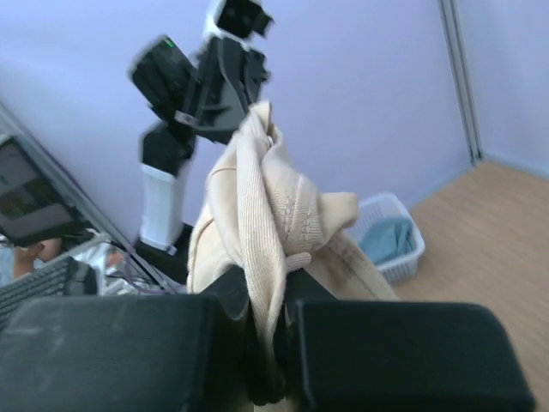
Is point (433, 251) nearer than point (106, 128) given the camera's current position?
No

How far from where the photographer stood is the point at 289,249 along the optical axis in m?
0.104

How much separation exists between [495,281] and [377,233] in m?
0.257

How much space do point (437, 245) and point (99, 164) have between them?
32.03 inches

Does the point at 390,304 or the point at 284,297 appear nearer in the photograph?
the point at 390,304

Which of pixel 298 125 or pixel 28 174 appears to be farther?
pixel 298 125

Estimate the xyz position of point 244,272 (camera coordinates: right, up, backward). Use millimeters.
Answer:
(-9, -20, -99)

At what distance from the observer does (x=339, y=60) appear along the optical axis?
2.756 feet

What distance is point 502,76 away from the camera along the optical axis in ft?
2.744

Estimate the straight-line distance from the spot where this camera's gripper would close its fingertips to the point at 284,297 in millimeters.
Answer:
66

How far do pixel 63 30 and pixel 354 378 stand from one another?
778mm

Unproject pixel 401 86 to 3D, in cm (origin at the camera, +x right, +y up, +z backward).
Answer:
(34.7, 32.8, -91.9)

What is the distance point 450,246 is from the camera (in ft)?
2.666

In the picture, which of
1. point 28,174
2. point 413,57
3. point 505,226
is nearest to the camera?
point 28,174

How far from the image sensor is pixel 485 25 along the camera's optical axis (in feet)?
2.614

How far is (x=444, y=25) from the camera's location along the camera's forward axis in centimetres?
87.6

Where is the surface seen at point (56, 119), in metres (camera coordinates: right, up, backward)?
(-0.437, 0.171, -0.662)

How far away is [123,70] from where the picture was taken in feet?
2.176

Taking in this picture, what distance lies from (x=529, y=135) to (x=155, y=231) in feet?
3.055

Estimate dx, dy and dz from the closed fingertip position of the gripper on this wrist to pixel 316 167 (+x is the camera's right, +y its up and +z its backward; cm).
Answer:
(11.6, 12.4, -79.6)

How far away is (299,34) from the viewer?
78.7 centimetres

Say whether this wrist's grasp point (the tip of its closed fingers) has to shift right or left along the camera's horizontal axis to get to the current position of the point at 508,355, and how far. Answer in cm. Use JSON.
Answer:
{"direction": "right", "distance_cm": 2.5}

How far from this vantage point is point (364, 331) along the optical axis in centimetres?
3.3

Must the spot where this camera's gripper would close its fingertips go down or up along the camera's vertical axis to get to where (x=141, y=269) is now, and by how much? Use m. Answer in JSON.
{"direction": "down", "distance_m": 0.125}

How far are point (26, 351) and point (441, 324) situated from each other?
40 millimetres

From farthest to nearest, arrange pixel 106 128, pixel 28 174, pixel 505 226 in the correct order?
pixel 505 226, pixel 106 128, pixel 28 174

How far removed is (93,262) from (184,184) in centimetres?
37.6
